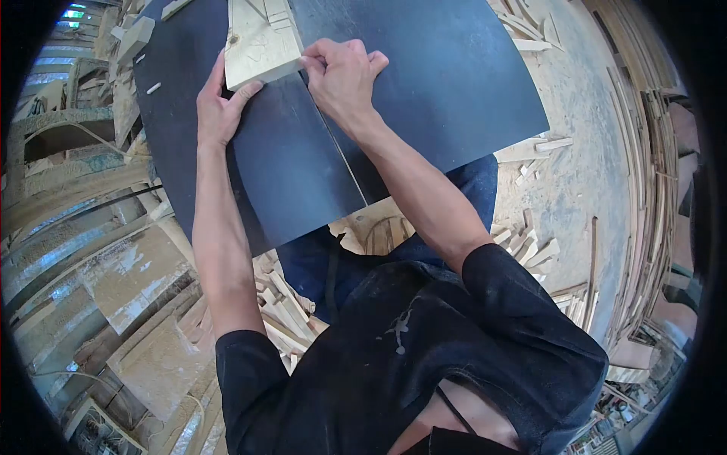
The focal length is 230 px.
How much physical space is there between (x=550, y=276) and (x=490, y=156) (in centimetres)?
125.7

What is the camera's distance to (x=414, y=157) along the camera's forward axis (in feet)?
0.870

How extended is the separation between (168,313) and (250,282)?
117.1cm

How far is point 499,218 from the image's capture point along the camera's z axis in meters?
1.046

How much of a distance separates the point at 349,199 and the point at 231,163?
202mm

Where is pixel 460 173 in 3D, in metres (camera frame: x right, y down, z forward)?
(0.243, -0.124, 0.498)

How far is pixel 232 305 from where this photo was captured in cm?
23.5

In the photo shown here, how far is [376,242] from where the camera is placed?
93.0 centimetres

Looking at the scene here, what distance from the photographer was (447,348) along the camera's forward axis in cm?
17.8

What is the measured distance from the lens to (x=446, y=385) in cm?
15.8

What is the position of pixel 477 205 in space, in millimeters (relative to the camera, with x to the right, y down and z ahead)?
(276, -50, 479)

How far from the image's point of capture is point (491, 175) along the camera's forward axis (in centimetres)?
47.2

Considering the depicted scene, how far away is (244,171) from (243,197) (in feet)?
0.134

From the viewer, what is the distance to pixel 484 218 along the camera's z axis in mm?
479

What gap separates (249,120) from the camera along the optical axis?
301 millimetres

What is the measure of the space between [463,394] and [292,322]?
3.803ft

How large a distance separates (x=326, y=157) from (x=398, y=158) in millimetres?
110

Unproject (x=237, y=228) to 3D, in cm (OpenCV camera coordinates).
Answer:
(-16.1, 0.1, 28.6)
